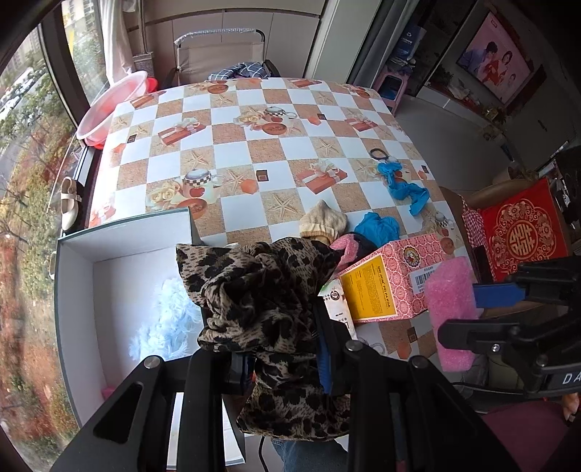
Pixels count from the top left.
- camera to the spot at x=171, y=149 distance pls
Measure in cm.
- 36cm
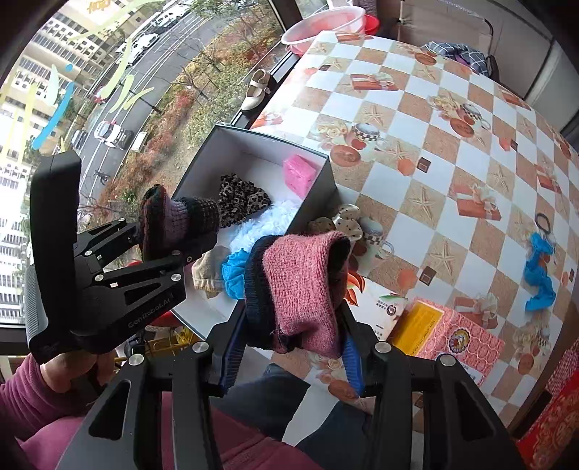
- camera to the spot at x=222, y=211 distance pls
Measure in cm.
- 33cm
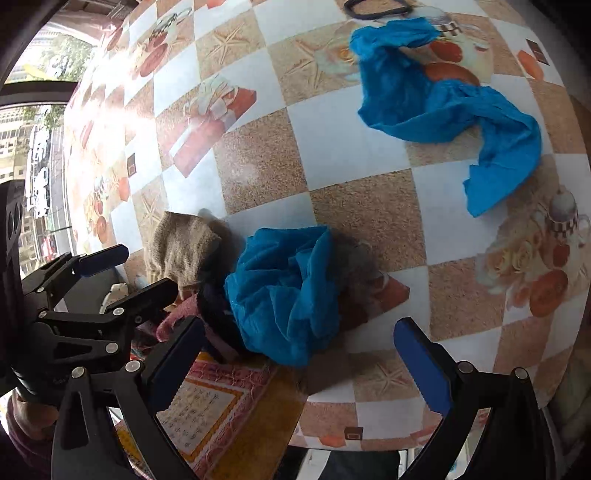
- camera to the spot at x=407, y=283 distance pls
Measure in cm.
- 14cm
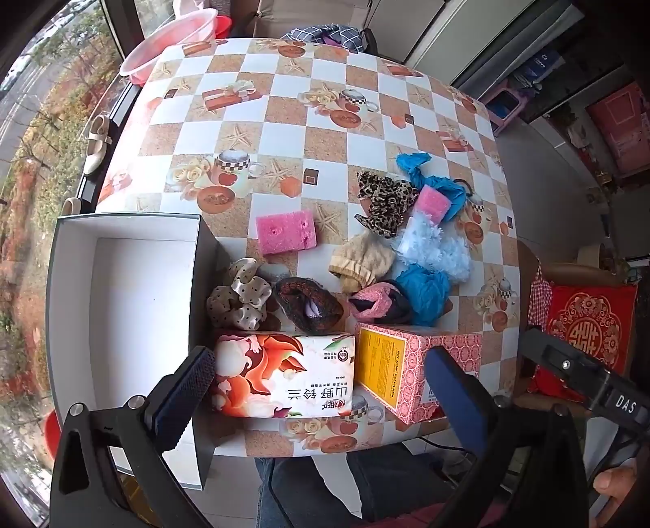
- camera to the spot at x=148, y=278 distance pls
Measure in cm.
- 27cm
